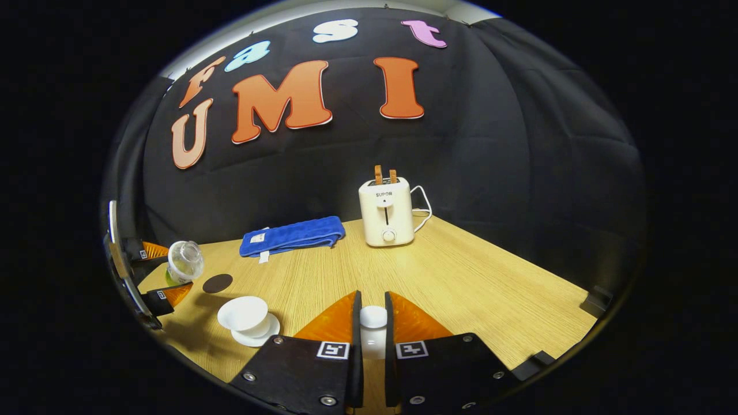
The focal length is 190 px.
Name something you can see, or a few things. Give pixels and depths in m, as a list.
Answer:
- toaster [386, 212]: 0.440 m
- white tag [258, 237]: 0.592 m
- blue towel [294, 234]: 0.585 m

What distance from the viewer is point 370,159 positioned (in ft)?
2.124

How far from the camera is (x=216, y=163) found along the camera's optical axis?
20.50 inches

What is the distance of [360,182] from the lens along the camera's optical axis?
67.8 centimetres

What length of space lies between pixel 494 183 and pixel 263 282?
2.642 feet

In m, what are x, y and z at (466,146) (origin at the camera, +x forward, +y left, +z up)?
(0.610, -0.376, 0.291)

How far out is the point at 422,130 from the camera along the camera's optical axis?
0.621m

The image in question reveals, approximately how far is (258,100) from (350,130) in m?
0.399

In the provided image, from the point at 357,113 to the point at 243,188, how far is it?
0.532m

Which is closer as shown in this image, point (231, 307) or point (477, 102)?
point (231, 307)

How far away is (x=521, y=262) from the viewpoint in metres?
0.265

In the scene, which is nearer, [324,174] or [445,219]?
[324,174]

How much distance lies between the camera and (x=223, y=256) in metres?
0.500

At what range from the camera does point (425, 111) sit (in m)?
0.585

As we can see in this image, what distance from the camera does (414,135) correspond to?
24.69 inches

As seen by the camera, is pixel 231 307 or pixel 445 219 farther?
pixel 445 219

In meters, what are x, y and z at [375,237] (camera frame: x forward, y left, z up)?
(0.468, -0.014, -0.072)

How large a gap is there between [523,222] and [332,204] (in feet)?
2.412
